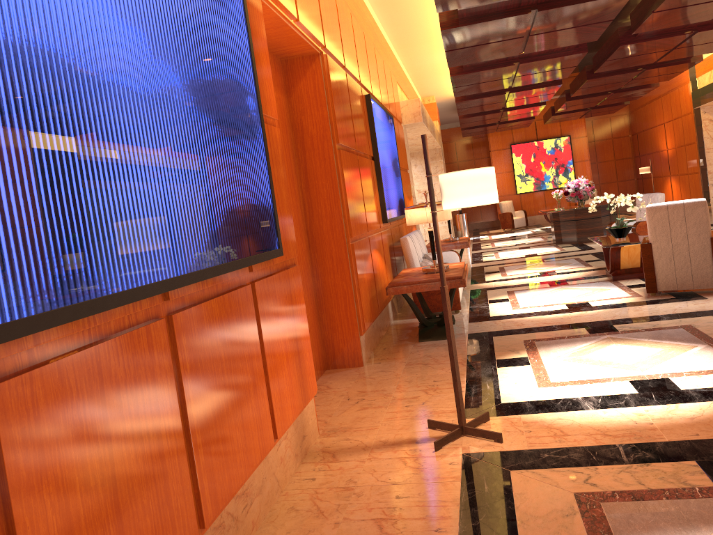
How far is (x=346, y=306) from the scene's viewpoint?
5.20 meters

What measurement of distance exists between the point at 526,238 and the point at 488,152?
26.7 ft

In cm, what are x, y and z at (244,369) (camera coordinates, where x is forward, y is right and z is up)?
(263, -48, -54)

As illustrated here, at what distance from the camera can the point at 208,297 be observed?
7.97ft

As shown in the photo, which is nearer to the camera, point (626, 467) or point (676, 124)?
point (626, 467)

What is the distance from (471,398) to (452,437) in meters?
0.70

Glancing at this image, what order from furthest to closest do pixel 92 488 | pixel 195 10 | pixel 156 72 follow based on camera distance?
pixel 195 10 → pixel 156 72 → pixel 92 488

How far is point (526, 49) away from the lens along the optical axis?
352 inches

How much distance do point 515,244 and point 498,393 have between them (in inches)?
446

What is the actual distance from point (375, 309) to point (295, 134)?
181cm

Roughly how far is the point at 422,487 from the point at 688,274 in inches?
181

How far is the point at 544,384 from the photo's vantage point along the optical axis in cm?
408

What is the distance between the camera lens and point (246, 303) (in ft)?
9.00

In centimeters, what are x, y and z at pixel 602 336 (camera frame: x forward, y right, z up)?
(509, 203, -77)

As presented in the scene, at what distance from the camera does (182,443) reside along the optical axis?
205cm

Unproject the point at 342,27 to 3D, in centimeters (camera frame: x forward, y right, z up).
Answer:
(602, -14, 210)

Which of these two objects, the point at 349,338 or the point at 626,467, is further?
the point at 349,338

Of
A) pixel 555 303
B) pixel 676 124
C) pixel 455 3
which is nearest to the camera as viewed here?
pixel 455 3

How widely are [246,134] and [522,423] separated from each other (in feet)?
7.12

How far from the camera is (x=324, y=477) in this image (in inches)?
122

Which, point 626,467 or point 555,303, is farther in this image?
point 555,303

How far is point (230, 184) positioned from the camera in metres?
2.60

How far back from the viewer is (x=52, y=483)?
145 centimetres
